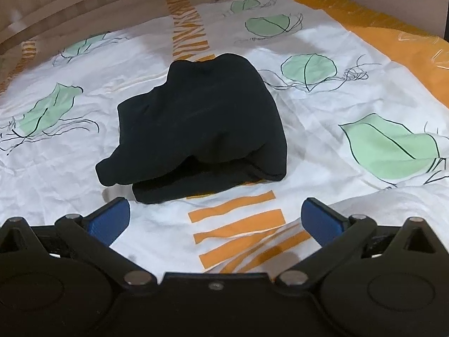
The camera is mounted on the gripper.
| the dark garment at pixel (207, 131) depth from viewpoint | 269 millimeters |
| width of the dark garment at pixel (207, 131) | 209 millimeters |
